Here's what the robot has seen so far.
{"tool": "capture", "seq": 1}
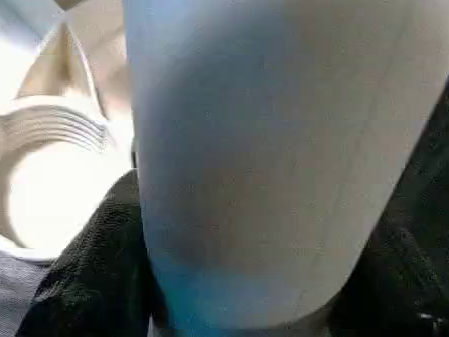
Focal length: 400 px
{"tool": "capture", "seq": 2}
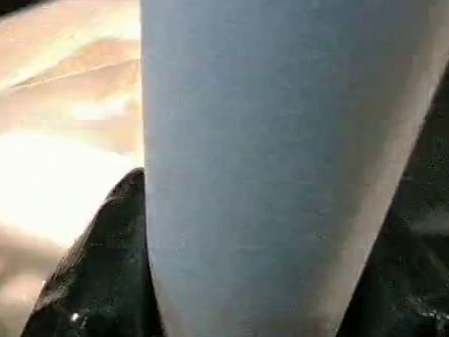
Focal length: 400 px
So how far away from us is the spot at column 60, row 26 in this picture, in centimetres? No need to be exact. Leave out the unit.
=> 46
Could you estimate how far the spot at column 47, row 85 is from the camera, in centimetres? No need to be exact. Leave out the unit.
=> 34
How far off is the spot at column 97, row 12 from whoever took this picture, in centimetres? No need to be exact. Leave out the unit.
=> 51
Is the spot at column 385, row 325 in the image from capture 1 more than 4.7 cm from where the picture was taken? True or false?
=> true
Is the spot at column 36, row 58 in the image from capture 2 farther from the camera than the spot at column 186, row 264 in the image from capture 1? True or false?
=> true
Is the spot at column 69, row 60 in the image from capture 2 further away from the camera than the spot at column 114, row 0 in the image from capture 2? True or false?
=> false
